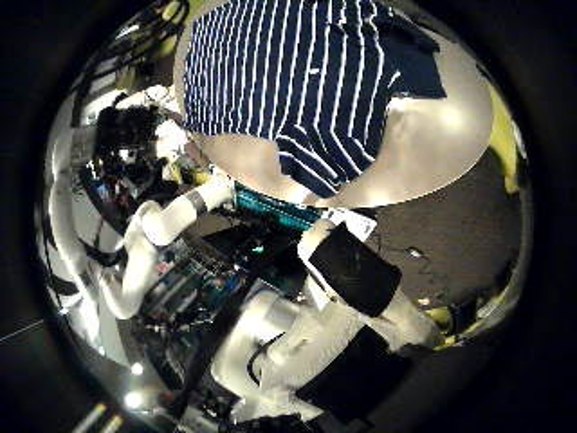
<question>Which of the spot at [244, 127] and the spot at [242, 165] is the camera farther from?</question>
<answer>Farther: the spot at [242, 165]</answer>
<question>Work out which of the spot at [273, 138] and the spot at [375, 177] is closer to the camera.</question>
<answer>The spot at [375, 177] is in front.</answer>
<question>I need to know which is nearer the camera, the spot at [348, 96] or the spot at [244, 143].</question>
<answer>The spot at [348, 96] is nearer the lens.</answer>
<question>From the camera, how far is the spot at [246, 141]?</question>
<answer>About 11.4 inches.</answer>
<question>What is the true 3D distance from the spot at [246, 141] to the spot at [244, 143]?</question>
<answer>Close to 0.3 inches.</answer>
